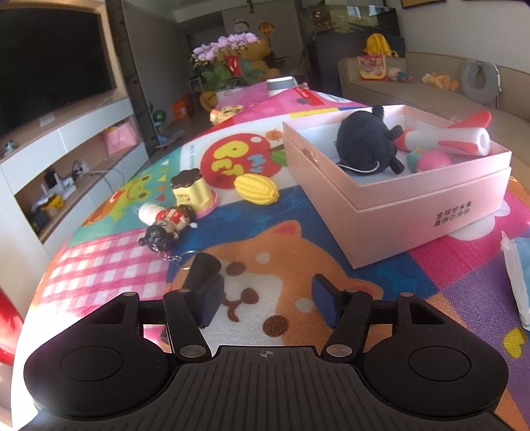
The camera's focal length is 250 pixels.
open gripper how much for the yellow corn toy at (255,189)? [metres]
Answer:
0.031 metres
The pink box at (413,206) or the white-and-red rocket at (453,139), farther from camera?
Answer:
the white-and-red rocket
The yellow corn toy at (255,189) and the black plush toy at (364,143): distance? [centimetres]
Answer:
13.0 centimetres
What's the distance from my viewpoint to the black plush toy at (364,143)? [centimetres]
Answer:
24.7 centimetres
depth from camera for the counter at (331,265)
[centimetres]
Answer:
18.2 centimetres
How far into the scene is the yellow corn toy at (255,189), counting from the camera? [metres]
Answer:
0.255 metres
